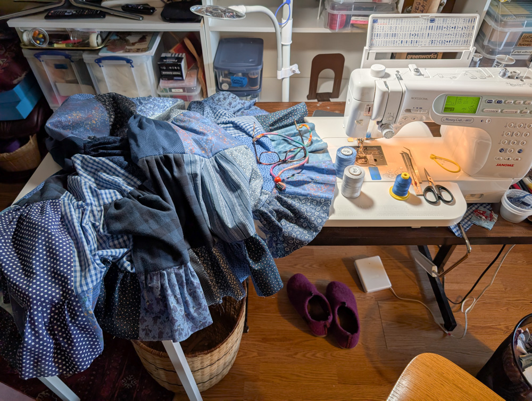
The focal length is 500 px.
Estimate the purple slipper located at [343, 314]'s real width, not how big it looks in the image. roughly 0.09 m
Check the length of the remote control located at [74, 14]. roughly 0.22 m
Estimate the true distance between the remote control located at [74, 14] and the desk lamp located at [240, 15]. roughly 0.74 m
